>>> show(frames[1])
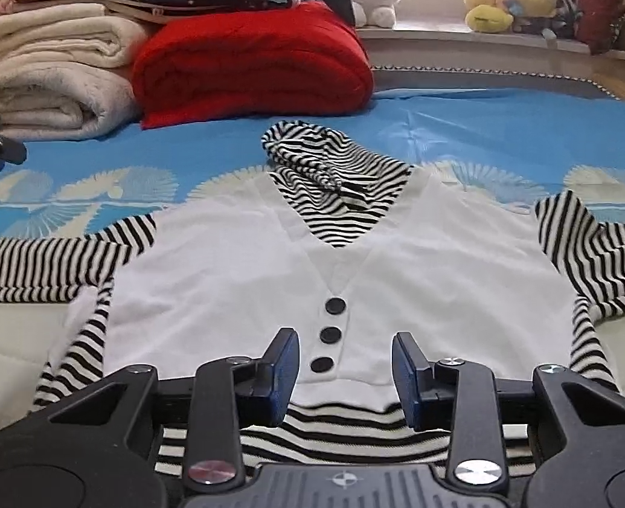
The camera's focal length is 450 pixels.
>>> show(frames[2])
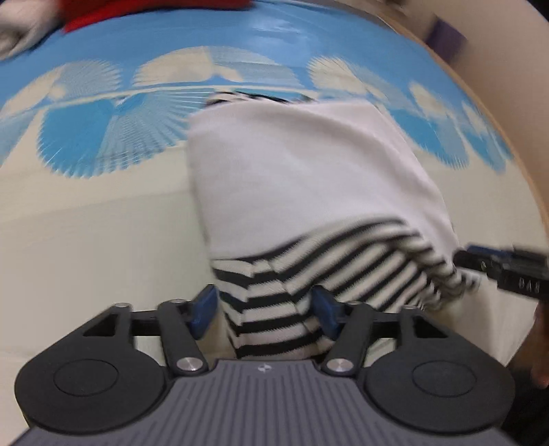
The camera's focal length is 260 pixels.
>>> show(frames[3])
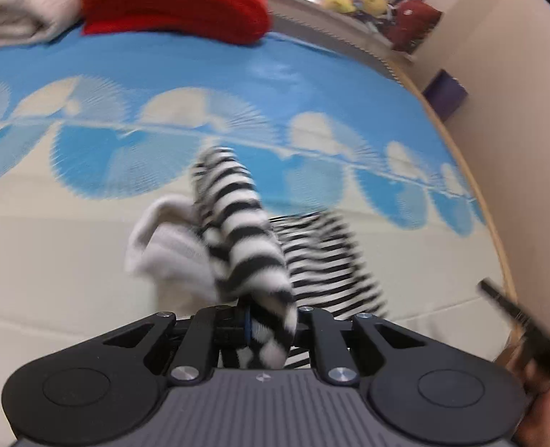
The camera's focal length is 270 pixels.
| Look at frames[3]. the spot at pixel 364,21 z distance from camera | 1071 mm. |
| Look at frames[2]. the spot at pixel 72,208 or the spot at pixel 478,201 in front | The spot at pixel 72,208. |
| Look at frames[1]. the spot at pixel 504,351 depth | 350 mm. |
